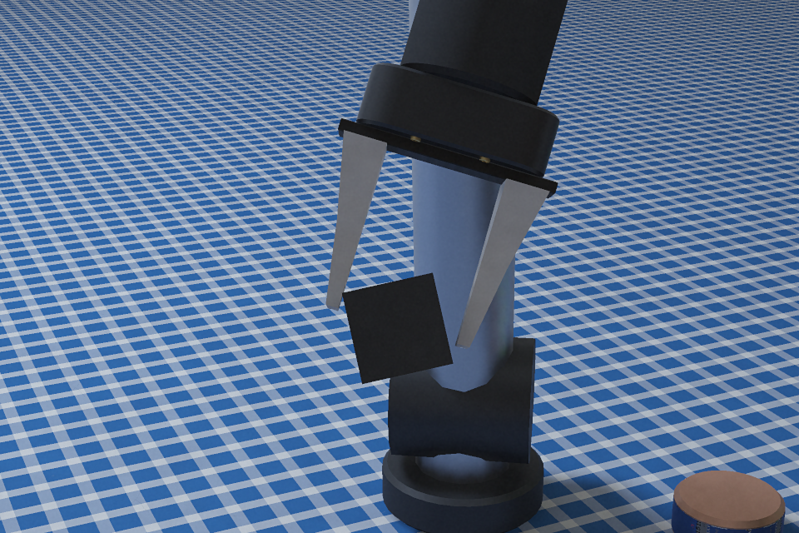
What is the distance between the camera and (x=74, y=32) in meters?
3.03

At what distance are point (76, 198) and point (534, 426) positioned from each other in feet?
2.94

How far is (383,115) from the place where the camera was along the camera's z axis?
2.044ft

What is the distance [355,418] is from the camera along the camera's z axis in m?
1.24

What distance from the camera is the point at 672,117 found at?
2.29m

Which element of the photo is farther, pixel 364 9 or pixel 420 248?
pixel 364 9

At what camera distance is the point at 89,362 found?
1.35 meters

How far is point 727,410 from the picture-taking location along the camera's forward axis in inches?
49.28

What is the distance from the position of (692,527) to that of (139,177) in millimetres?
1165

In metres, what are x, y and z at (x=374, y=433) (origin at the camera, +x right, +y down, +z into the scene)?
(-0.022, 0.151, 1.211)

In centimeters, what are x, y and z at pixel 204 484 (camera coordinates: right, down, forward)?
(-16.4, 18.3, 112.6)

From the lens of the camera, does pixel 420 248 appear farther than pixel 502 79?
Yes

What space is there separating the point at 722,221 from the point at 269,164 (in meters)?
0.68

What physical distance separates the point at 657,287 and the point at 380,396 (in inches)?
16.72

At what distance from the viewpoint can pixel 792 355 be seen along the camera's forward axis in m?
1.37

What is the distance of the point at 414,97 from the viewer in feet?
2.04
